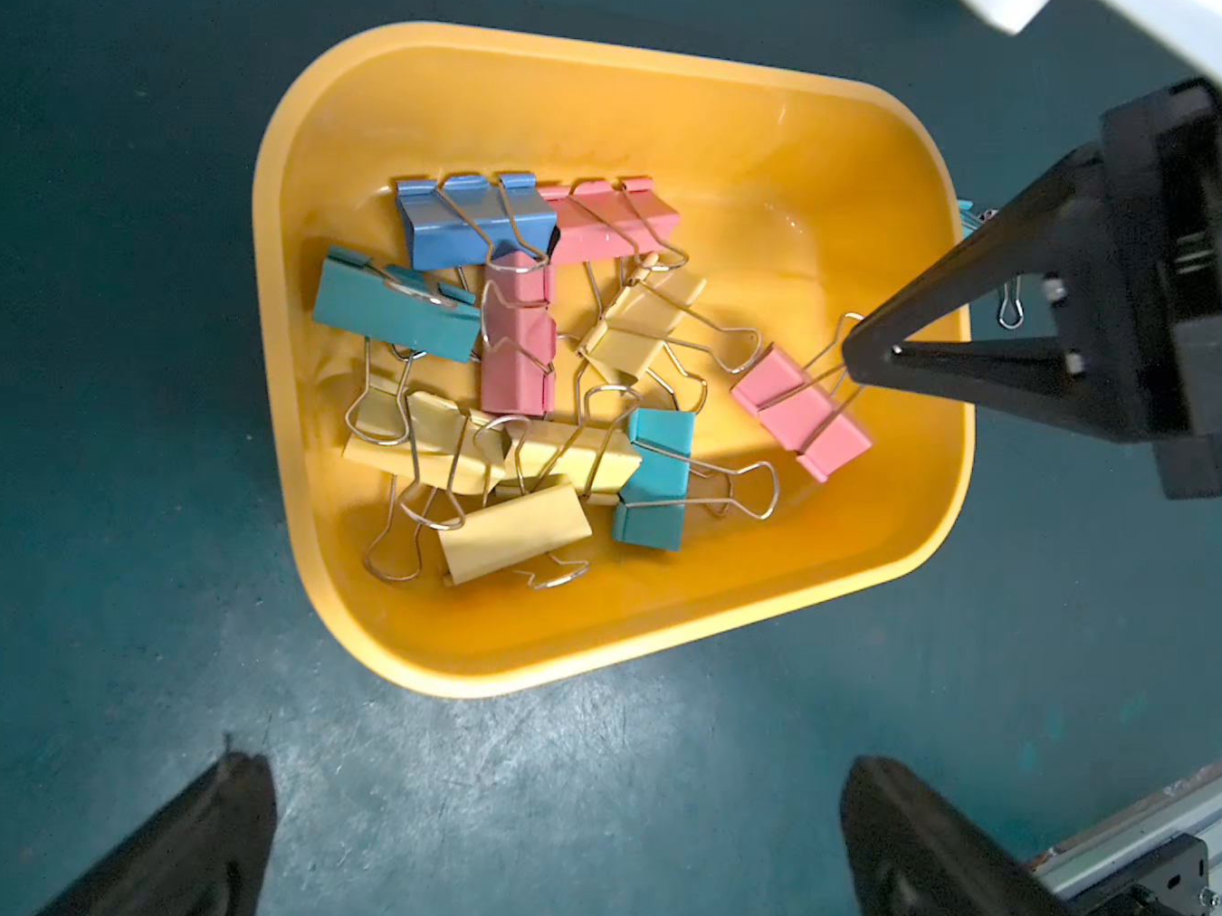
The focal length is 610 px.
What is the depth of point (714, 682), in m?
0.26
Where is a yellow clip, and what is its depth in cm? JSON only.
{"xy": [535, 523], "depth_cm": 20.3}
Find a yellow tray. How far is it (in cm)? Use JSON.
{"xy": [795, 165], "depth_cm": 24.4}
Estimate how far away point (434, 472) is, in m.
0.20
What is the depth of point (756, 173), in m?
0.25
